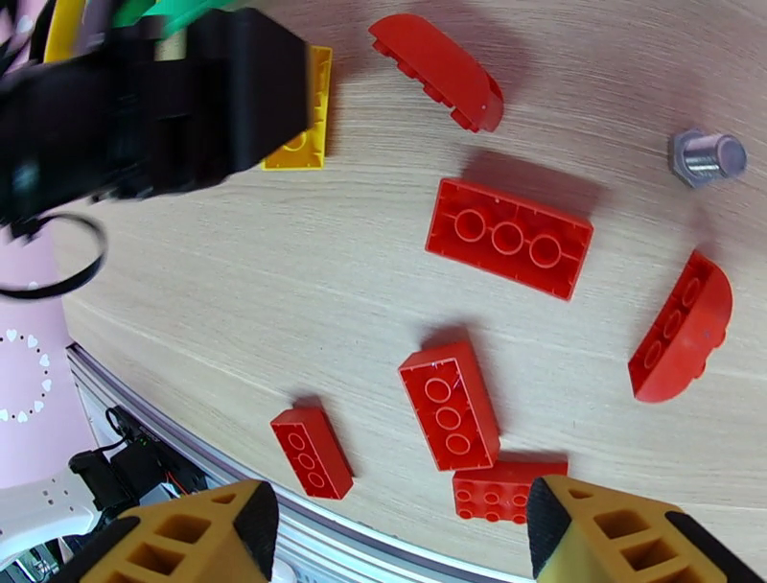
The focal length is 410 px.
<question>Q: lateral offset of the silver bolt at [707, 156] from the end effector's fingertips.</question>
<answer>My estimate is 4.2 in to the right.</answer>
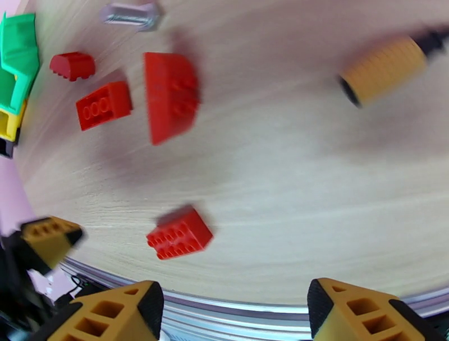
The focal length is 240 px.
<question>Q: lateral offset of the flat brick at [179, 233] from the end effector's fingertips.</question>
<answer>My estimate is 1.9 in to the left.</answer>
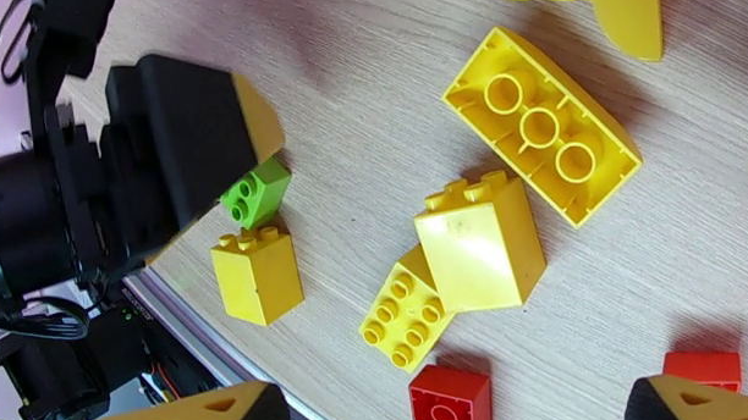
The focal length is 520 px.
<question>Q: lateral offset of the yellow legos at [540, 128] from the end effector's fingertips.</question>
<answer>My estimate is 1.1 in to the right.</answer>
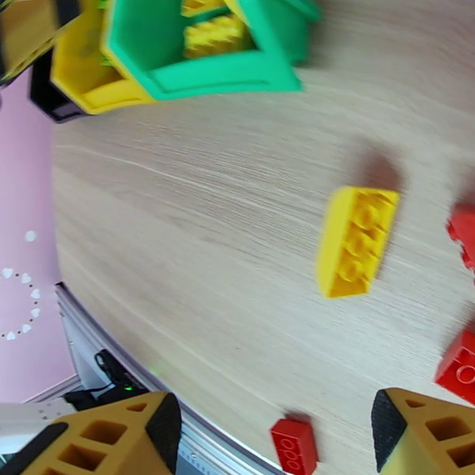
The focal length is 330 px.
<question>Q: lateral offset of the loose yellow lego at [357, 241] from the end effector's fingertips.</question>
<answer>My estimate is 1.7 in to the right.</answer>
